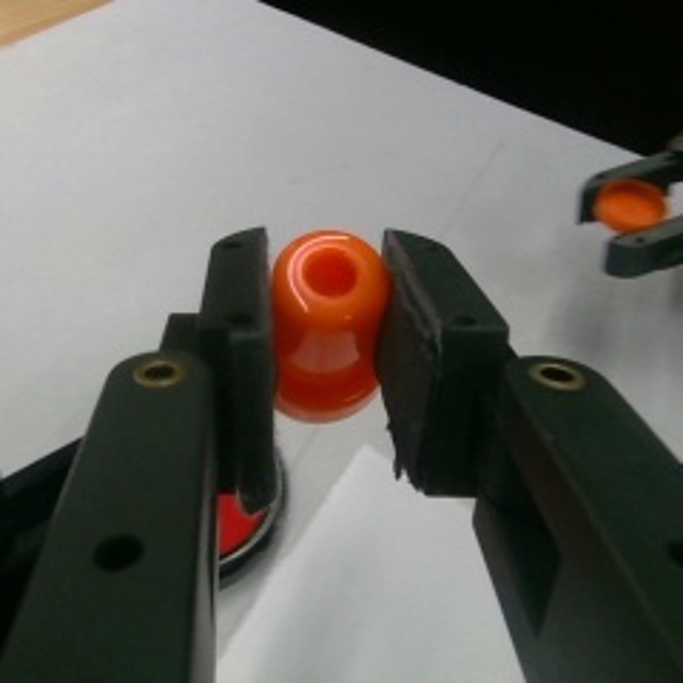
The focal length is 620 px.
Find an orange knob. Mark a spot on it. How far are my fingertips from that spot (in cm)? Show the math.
Where the fingertips would meet: at (309, 314), depth ≈ 10.8 cm
Orange knob: at (328, 271), depth ≈ 10.5 cm
Forward = object depth - fingertip depth = 10.5 - 10.8 = -0.3 cm
Right of the fingertips ≈ 0.3 cm
Down from the fingertips ≈ -0.7 cm
Distance = √(forward² + right² + down²) = √((-0.3)² + 0.3² + (-0.7)²) = 0.8 cm
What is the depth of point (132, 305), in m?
0.263
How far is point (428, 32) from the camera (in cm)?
53.5
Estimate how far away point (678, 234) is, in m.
0.243
